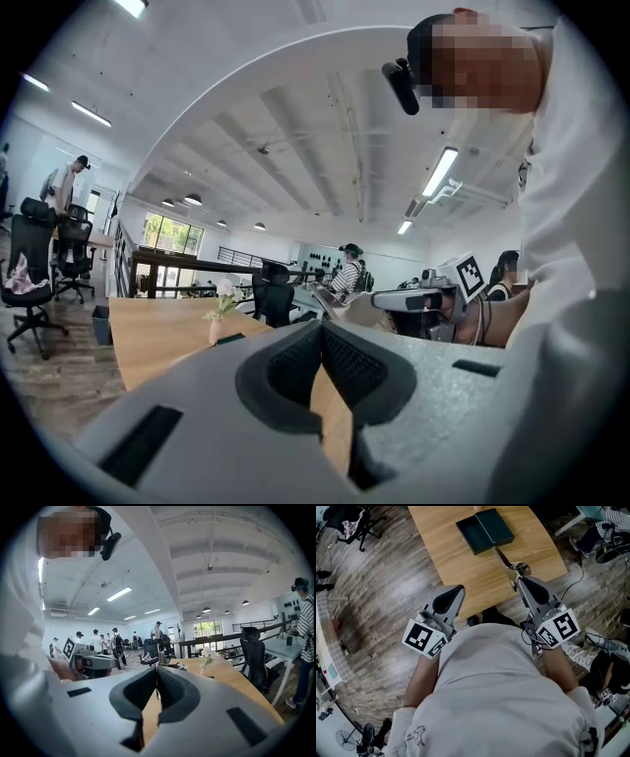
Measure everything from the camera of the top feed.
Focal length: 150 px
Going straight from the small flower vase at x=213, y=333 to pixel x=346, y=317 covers 0.63 m.
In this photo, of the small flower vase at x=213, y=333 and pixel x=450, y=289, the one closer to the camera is pixel x=450, y=289.
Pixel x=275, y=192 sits 5.24 m from the camera.
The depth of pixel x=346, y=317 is 0.22 m.
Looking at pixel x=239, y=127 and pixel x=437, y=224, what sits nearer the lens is pixel x=239, y=127.
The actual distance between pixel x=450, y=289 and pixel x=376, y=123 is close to 2.73 m.
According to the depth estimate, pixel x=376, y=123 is 1.82 m from the camera.
